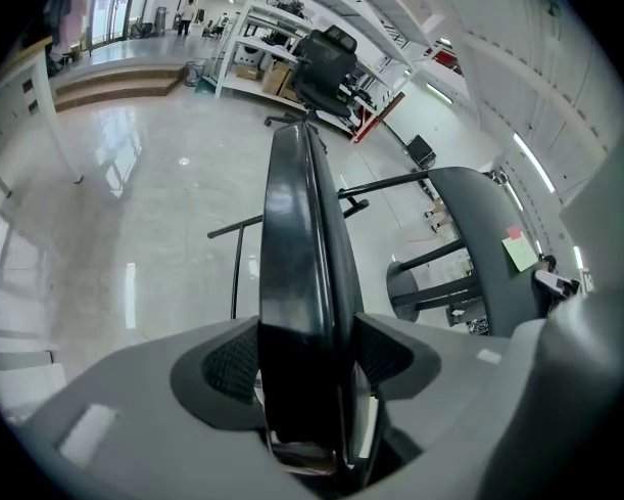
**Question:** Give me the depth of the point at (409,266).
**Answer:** 1271 mm

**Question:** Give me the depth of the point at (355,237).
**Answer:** 1157 mm

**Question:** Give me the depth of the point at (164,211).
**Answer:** 536 mm

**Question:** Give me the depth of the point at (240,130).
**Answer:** 973 mm

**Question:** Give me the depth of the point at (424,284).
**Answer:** 1530 mm

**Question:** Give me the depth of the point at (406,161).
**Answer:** 3746 mm

